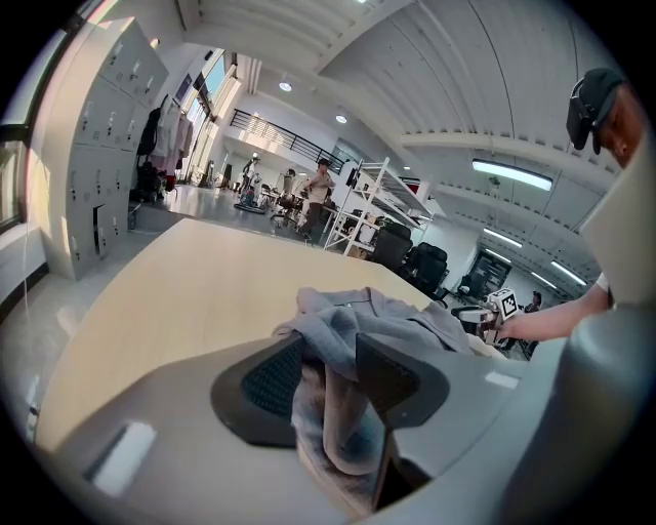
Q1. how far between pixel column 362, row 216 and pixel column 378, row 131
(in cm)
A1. Around 171.2cm, point to point.

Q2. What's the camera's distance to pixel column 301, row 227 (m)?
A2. That's 2.675m.

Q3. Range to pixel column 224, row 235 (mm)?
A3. It's 415mm away.

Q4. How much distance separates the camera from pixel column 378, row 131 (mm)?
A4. Looks like 2204mm.

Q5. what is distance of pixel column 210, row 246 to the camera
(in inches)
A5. I'd estimate 12.6in.

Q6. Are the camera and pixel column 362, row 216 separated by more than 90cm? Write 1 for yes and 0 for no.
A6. 1

